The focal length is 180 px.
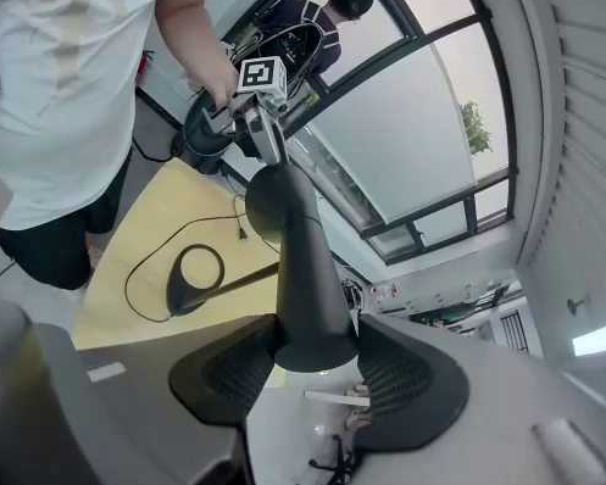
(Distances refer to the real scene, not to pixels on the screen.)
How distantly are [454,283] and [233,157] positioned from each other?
120.79 inches

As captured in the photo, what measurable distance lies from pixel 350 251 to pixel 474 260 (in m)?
1.81

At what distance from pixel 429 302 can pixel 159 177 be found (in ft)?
10.97

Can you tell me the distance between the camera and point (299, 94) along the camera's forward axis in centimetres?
125.8

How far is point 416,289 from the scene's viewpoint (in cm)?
242.1

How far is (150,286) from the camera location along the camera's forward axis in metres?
0.38

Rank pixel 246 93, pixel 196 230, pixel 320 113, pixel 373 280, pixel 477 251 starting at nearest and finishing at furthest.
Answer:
pixel 246 93, pixel 196 230, pixel 320 113, pixel 477 251, pixel 373 280

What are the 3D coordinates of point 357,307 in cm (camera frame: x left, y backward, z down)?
(-72.7, -236.0, 88.9)

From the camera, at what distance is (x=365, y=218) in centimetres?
235.4

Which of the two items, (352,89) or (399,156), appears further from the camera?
(399,156)

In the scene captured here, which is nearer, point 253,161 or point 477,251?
point 253,161

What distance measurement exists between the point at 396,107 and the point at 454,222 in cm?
180.9

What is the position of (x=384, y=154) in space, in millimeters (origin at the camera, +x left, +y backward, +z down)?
(-790, -1559, -854)

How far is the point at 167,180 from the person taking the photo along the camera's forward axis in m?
0.48

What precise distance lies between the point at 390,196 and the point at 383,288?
1.44m

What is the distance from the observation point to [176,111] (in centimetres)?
115.0

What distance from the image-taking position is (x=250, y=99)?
0.24m

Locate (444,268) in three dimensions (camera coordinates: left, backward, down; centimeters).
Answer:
(-204.4, -225.0, 42.1)

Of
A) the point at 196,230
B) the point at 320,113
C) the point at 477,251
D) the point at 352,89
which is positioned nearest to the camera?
the point at 196,230

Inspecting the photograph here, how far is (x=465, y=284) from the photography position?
76.76 inches

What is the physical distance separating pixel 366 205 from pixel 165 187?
209.6 centimetres

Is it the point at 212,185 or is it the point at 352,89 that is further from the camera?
the point at 352,89

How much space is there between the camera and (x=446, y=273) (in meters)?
2.19
